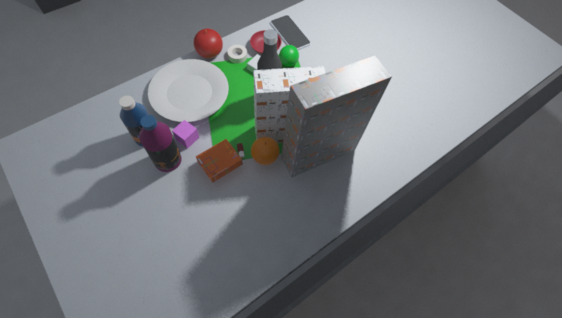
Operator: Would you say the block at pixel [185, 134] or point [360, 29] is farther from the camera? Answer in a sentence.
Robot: Between the block at pixel [185, 134] and point [360, 29], the greater distance from the camera belongs to point [360, 29].
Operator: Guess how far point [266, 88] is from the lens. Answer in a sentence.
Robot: Measured from the camera, point [266, 88] is 70.5 cm away.
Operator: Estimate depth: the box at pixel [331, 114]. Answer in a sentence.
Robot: From the viewpoint of this photo, the box at pixel [331, 114] is 65.9 cm away.
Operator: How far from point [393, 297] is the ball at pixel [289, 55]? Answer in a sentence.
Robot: The distance from the ball at pixel [289, 55] to point [393, 297] is 100.7 cm.
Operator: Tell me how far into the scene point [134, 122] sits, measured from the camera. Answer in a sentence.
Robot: The camera depth at point [134, 122] is 77.7 cm.
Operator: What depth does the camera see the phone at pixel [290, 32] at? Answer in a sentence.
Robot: The camera sees the phone at pixel [290, 32] at a depth of 107.4 cm.
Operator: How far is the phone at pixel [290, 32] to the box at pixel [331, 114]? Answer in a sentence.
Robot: The Euclidean distance from the phone at pixel [290, 32] to the box at pixel [331, 114] measures 52.2 cm.
